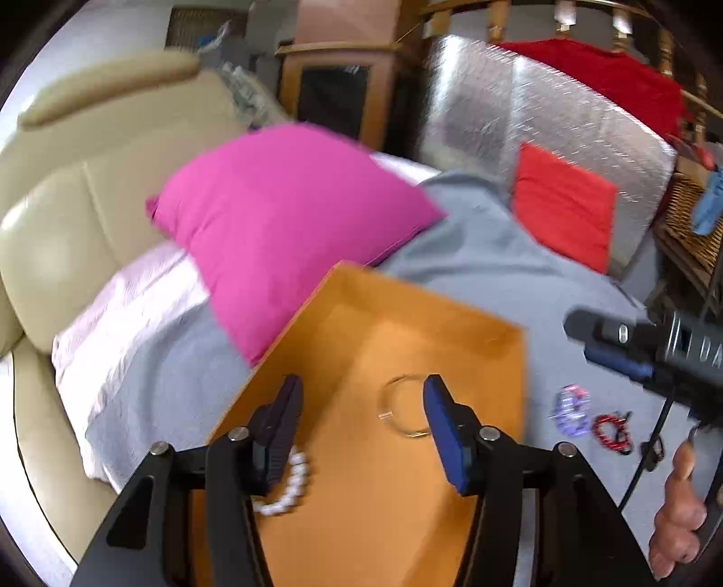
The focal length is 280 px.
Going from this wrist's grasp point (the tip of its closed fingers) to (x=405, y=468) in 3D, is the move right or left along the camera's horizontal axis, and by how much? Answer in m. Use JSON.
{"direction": "right", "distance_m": 0.037}

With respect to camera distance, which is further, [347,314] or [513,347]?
[347,314]

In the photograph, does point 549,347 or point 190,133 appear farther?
point 190,133

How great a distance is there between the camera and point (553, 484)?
5.0cm

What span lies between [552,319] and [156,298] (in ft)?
1.976

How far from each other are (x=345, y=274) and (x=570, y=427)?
313 millimetres

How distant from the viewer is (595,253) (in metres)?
0.631

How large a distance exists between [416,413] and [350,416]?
0.191 feet

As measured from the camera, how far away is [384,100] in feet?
2.220

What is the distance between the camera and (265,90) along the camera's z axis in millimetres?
673

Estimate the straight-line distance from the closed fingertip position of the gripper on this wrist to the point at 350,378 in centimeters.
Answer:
12.5

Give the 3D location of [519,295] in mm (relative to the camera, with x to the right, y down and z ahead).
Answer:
(264, -24, 408)

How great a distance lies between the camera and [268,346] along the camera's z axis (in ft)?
0.783

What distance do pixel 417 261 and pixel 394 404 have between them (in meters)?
0.230

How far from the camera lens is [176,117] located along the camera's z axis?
0.408 metres

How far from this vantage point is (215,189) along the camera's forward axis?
292 millimetres

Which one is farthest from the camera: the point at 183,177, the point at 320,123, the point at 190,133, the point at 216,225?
the point at 320,123

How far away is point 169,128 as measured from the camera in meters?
0.387

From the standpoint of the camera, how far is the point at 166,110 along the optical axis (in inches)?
15.28

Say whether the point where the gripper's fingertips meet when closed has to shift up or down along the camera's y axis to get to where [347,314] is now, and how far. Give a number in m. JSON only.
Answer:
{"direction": "up", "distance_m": 0.030}

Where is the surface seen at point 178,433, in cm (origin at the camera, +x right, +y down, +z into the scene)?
(-17.0, 11.6, 20.0)

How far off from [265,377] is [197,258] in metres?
0.170

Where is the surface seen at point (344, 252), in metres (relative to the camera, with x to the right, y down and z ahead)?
(-0.019, -0.064, 0.303)

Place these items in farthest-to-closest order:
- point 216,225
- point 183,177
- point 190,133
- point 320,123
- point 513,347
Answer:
point 320,123
point 190,133
point 183,177
point 216,225
point 513,347

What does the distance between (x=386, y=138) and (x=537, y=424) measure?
1025 millimetres

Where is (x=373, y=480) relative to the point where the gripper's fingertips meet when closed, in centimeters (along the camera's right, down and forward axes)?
(1.1, 10.0, 5.9)

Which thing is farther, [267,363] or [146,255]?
[146,255]
